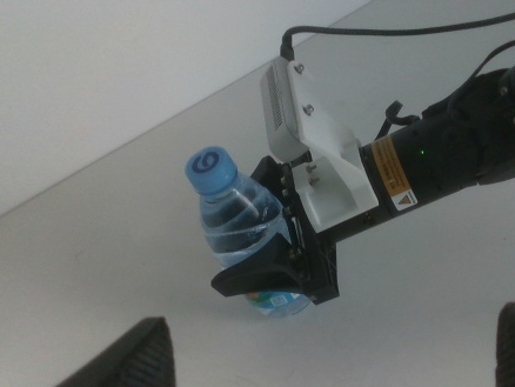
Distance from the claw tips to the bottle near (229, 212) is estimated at 9.9 inches.
